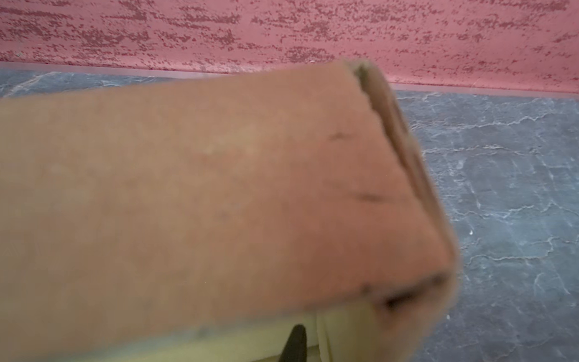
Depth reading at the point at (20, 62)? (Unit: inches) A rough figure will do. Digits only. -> 13
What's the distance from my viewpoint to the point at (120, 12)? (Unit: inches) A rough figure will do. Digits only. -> 11
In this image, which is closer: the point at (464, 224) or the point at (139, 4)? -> point at (464, 224)
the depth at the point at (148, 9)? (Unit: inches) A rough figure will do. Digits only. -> 11
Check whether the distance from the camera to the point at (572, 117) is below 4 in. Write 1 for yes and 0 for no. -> 0
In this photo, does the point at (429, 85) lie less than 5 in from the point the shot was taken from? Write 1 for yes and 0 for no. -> 0
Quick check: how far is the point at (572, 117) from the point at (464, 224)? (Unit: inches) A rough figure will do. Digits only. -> 7
